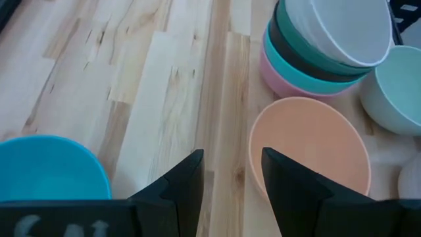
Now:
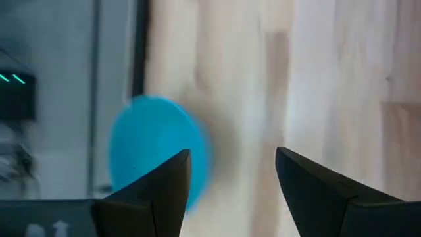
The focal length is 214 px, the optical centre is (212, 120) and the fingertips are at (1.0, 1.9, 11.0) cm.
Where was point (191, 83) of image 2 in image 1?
[16, 132]
